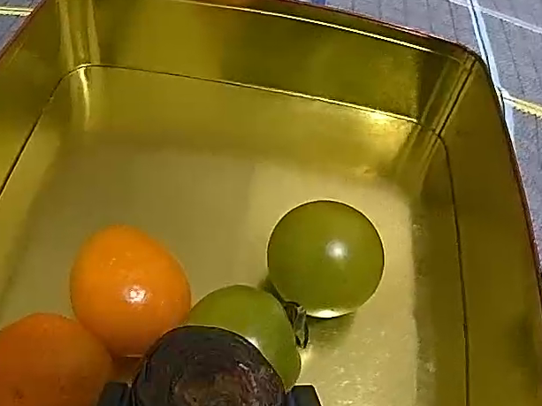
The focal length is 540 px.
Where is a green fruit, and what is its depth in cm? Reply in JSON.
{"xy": [324, 247], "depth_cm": 15.4}
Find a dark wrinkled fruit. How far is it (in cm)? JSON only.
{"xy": [206, 399], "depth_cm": 10.3}
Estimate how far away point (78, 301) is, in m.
0.148
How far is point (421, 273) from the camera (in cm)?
18.7
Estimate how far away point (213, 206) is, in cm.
19.6
